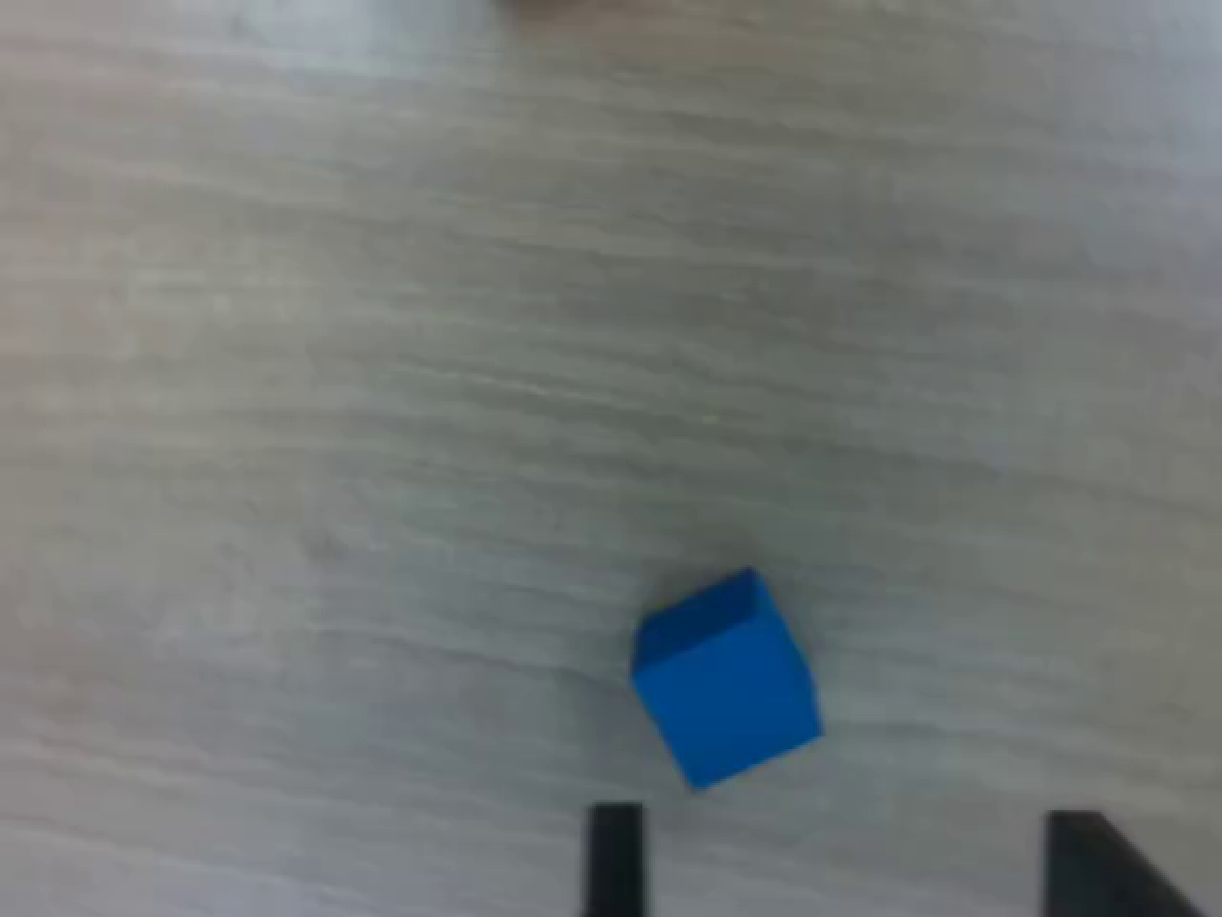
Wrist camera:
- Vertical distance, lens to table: 210 mm
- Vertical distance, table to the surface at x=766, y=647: 25 mm
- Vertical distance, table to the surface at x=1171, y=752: 0 mm
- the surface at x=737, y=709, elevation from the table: 25 mm
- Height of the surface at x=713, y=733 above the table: 25 mm
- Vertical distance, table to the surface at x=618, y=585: 0 mm
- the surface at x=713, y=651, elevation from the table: 25 mm
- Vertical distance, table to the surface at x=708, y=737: 26 mm
